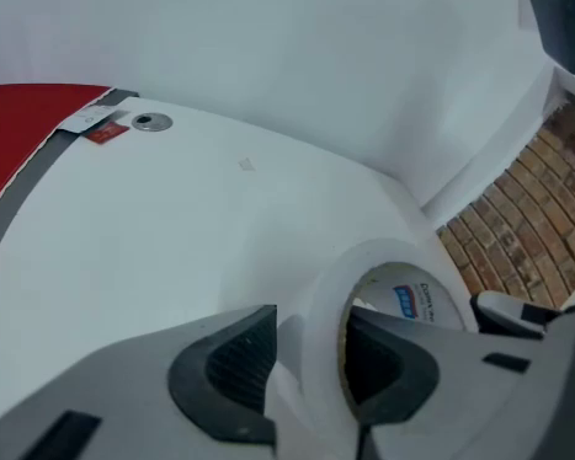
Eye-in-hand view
distance camera the spot at (x=205, y=262)
Report lengths in centimeters. -> ~18.6 cm
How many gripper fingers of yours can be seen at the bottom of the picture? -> Two of your gripper fingers can be seen.
Judging by depth only, is the spot at (x=369, y=80) nearer to the viewer than the small round fitting near (x=153, y=123)? Return a boolean. -> false
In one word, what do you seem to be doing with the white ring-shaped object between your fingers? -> Grasping
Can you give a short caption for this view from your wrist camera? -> Gripper holding a white roll
What's the length of the vector from the small round fitting near (x=153, y=123) to the spot at (x=205, y=262)? Report lengths in centimeters. -> ~27.9 cm
Does the camera see the spot at (x=240, y=300) at a greater distance than the spot at (x=213, y=175)? Return a boolean. -> false
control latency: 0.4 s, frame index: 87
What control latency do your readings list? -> 0.4 s
